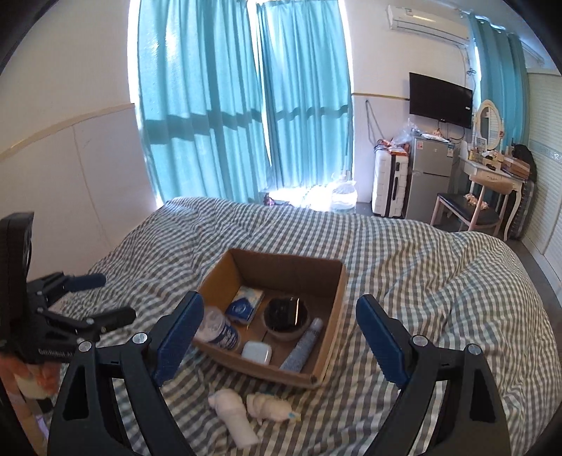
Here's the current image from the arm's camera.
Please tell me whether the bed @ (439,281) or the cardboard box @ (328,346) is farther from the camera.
bed
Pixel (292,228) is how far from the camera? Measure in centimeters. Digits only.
60.1
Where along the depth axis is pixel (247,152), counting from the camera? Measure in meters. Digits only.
1.800
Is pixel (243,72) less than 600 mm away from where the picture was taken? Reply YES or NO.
NO
